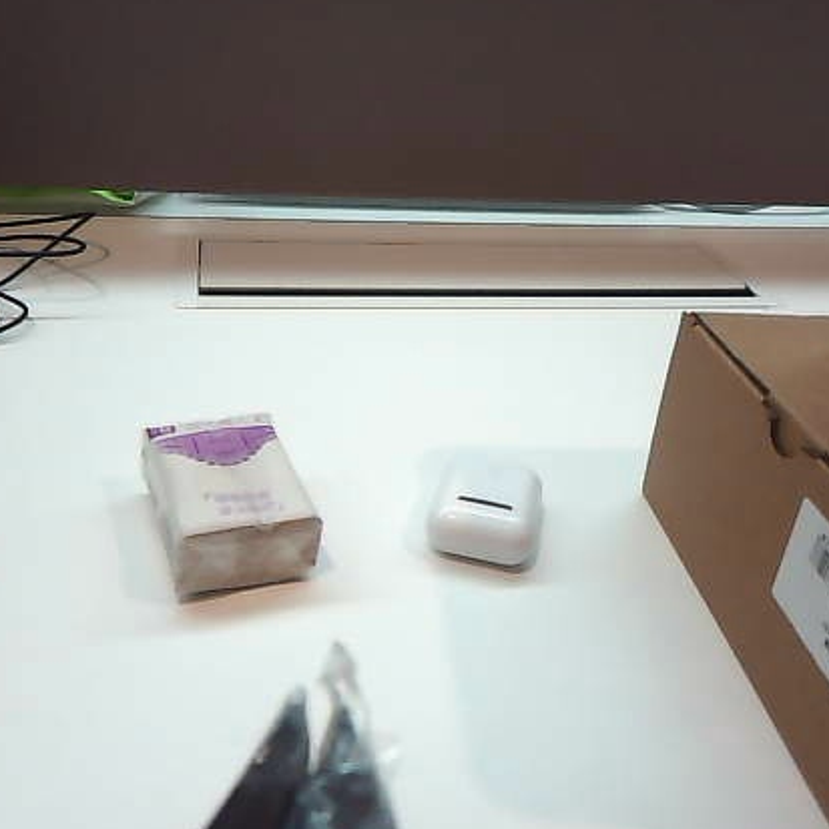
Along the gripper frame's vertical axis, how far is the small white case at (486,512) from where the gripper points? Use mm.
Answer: Move the gripper 133 millimeters down.
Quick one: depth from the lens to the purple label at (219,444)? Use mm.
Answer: Looks like 360 millimeters.
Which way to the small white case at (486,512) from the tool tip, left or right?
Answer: Confirmed: right.
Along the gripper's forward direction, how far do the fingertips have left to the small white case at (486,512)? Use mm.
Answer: About 212 millimeters, forward only.
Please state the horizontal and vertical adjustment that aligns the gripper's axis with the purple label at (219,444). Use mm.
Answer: It's 68 millimeters to the left and 119 millimeters down.
